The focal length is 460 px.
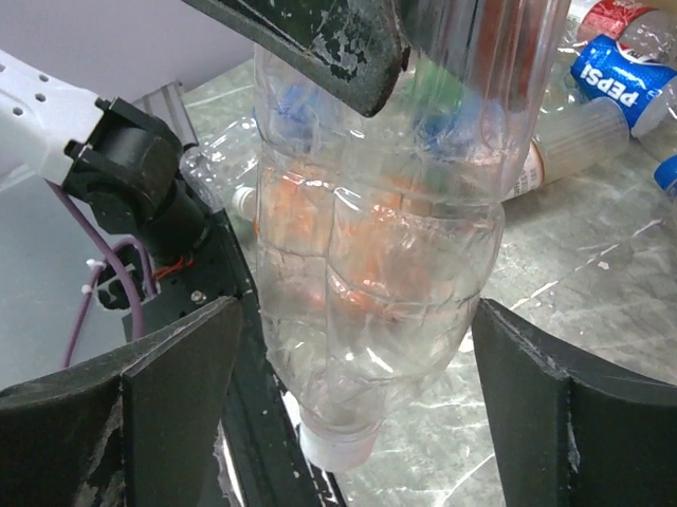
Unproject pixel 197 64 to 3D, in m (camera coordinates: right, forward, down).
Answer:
(-0.196, 0.655, -0.264)

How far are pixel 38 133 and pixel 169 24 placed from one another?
1.132ft

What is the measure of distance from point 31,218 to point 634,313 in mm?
654

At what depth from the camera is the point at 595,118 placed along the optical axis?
0.36 m

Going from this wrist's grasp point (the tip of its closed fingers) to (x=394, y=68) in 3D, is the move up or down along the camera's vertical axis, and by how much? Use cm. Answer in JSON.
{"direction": "up", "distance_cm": 5.0}

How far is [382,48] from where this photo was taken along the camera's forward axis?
0.08 meters

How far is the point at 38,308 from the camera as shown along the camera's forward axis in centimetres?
49.8

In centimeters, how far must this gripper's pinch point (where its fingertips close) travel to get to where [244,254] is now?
32.0

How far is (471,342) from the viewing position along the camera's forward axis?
0.34 meters

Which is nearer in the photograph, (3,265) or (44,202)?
(3,265)

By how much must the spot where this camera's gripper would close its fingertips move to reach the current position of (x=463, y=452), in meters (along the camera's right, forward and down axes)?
(0.078, 0.153, 0.116)

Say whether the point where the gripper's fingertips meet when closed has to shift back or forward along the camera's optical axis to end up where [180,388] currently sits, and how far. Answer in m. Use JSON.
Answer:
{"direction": "back", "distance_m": 0.041}

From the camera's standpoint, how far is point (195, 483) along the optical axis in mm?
117

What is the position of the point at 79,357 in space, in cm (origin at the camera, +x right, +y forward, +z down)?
(-24.0, 44.5, 9.7)

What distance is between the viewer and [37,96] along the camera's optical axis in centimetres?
34.2

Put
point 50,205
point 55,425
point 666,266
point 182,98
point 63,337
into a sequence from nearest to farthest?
point 55,425
point 666,266
point 63,337
point 50,205
point 182,98

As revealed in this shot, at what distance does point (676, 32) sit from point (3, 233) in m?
0.75

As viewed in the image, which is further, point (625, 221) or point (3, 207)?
point (3, 207)

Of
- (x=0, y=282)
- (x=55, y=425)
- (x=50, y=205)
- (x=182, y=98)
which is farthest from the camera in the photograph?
(x=182, y=98)

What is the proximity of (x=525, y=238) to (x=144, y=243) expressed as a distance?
34.0 centimetres

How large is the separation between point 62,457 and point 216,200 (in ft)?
1.36

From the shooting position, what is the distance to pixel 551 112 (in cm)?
39.6

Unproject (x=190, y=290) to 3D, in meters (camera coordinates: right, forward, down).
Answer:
(-0.135, 0.435, 0.035)

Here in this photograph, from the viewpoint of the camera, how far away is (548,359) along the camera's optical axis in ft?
0.29

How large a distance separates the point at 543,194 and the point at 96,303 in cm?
43.9

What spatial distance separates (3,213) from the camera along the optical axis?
61.0 cm

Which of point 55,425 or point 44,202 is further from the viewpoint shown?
point 44,202
